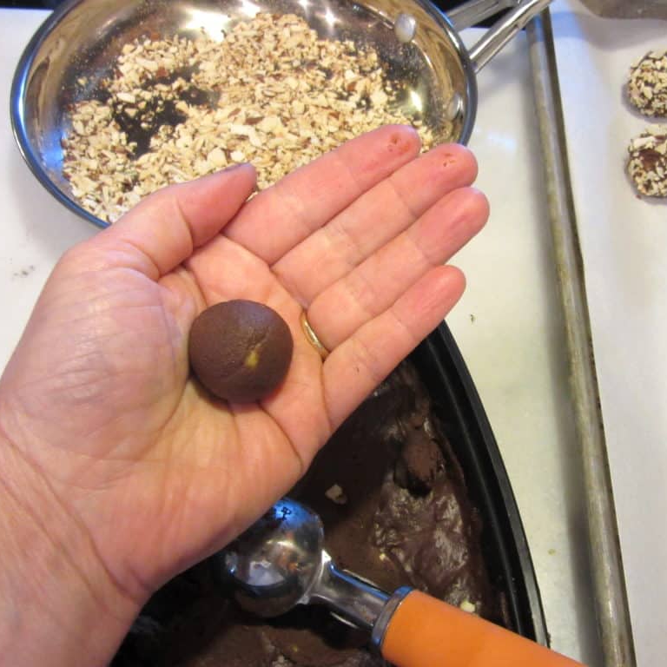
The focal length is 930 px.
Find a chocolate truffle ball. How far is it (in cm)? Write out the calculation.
Pixel: (240, 349)
Endpoints: (188, 336), (289, 364)
Span in the image = √((289 - 188)² + (364 - 336)²) = 105 px
Real span ≈ 3.1 cm
Depth = focal length · real span / span in the image = 930 · 3.1 / 105 = 27.5 cm
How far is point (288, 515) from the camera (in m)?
0.30
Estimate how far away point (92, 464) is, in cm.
25.7
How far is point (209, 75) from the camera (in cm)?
39.3
